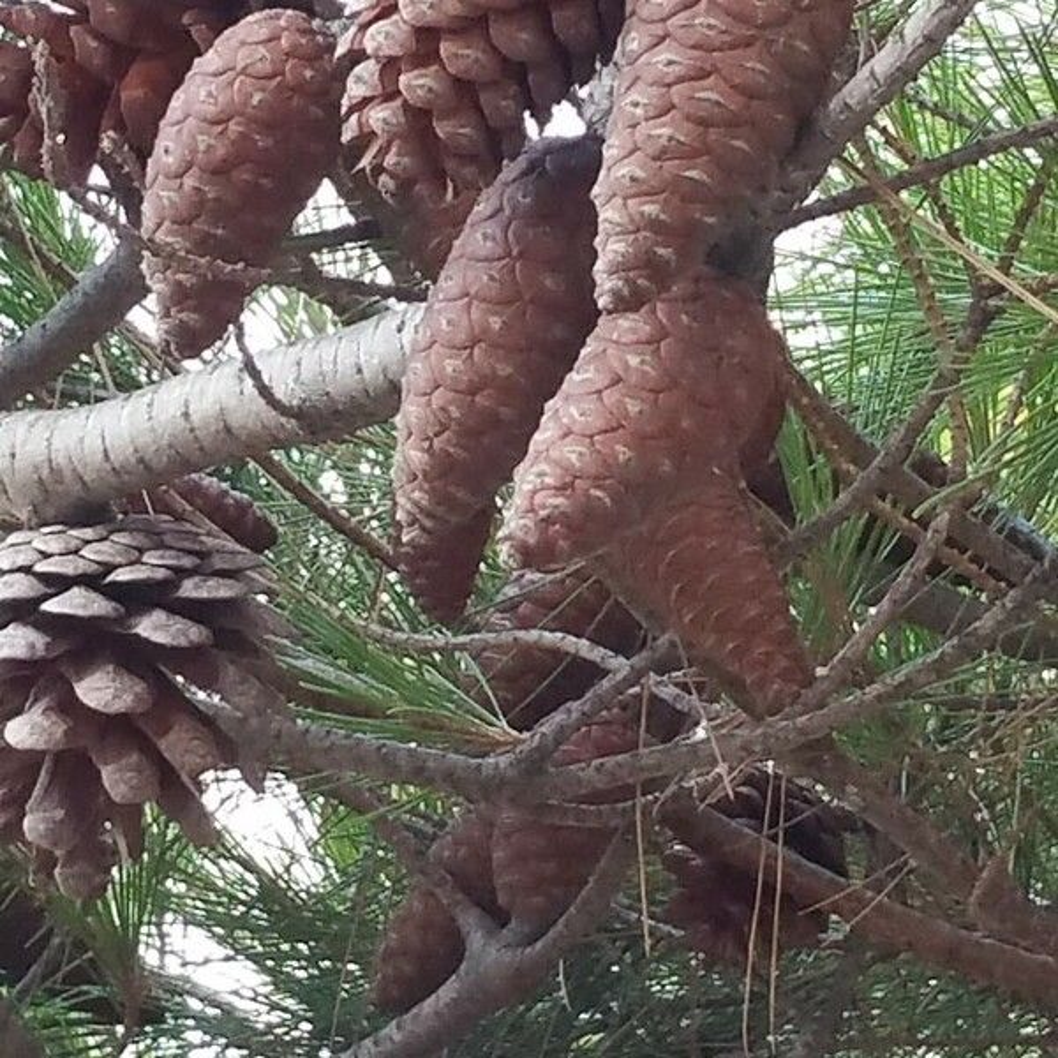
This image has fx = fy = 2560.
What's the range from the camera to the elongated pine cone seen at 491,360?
Roughly 54.1 cm
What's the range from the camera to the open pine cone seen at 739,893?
Roughly 84.2 cm
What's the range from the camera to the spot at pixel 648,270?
Roughly 49.0 cm
